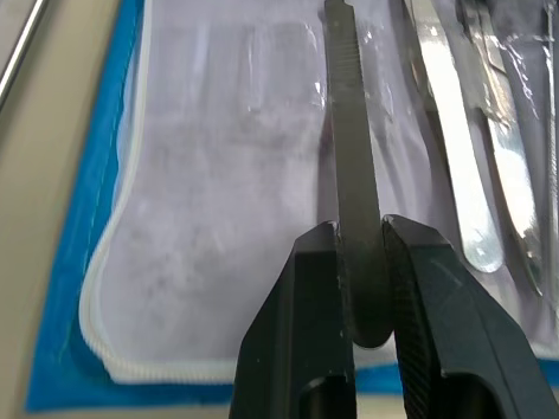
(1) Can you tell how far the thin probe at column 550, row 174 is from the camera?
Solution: I'd say 118 mm.
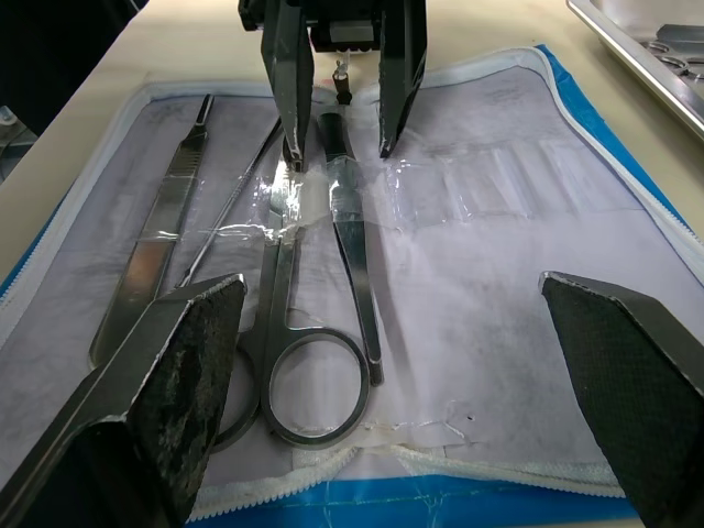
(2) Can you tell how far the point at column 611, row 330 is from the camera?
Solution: I'd say 73 mm.
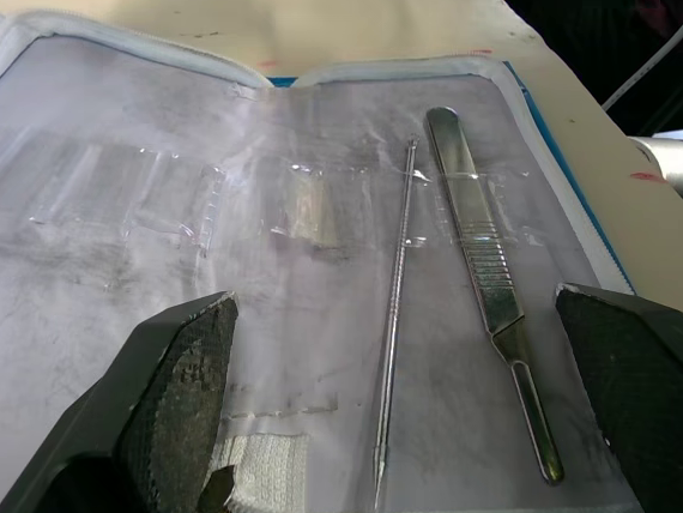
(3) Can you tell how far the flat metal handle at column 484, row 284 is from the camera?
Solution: I'd say 103 mm.
